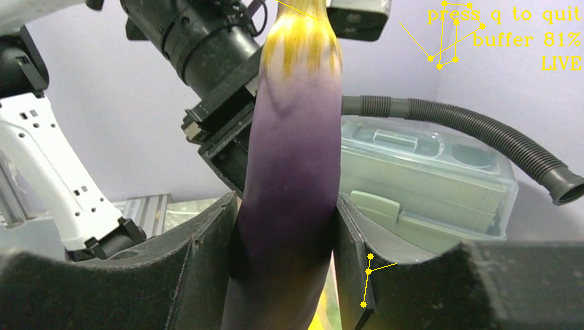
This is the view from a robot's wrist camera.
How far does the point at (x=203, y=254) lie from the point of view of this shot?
99 millimetres

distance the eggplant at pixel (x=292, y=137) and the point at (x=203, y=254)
50 millimetres

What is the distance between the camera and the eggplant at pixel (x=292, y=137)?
108 millimetres

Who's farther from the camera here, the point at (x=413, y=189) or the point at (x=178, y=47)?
The point at (x=413, y=189)

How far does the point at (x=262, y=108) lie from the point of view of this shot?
110 millimetres

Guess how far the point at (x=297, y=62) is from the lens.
103 millimetres

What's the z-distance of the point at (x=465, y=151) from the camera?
538 millimetres

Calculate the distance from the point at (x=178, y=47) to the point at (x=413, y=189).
453 millimetres

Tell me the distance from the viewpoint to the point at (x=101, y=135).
633 millimetres

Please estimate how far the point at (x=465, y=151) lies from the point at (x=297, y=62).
531 millimetres

